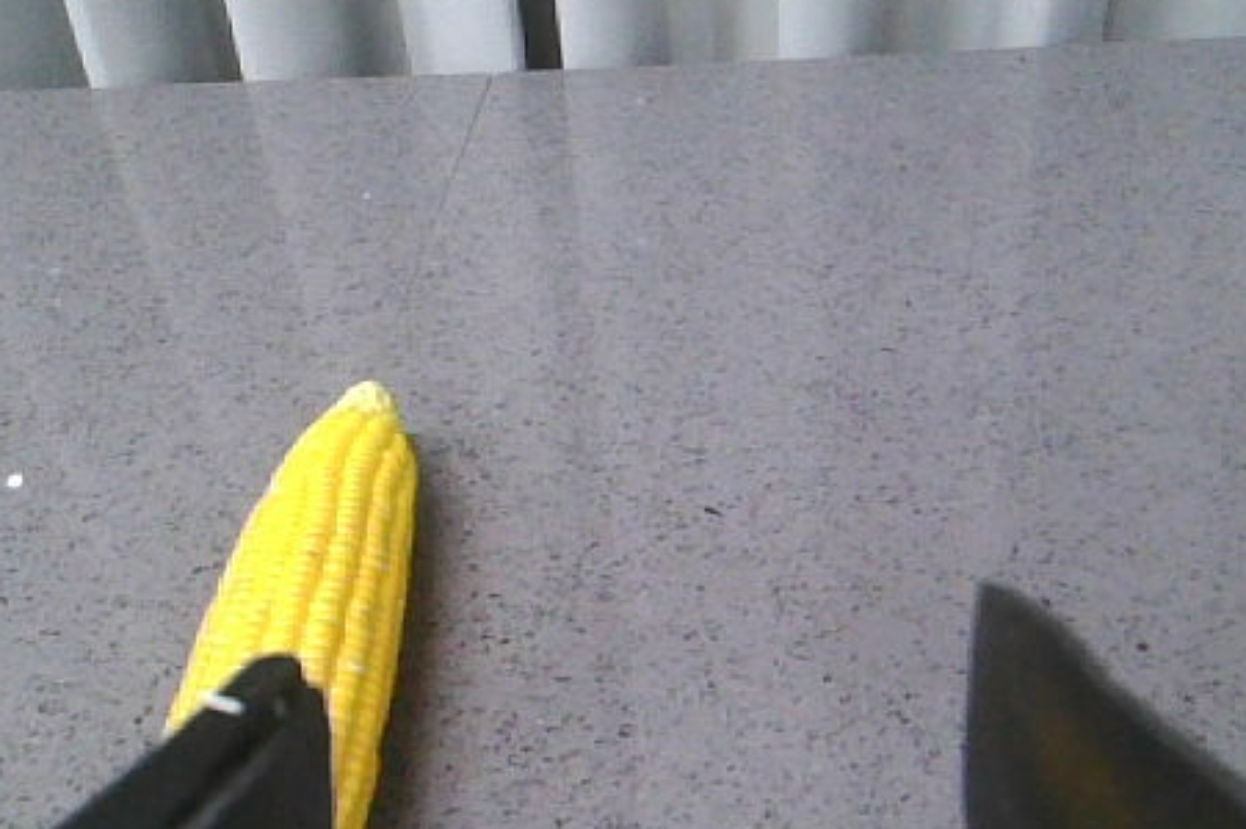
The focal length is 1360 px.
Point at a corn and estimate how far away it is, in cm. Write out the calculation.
Pixel: (316, 573)
Edge pixels: (222, 582), (398, 641)
Apparent size = sqrt((398 - 222)^2 + (641 - 582)^2) = 186 px
Real size ≈ 4.6 cm
Distance from the camera = focal length * real size / apparent size = 1360 * 4.6 / 186 = 33.6 cm
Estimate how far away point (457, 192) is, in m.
0.615
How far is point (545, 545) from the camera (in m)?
0.411
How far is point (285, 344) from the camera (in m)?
0.517
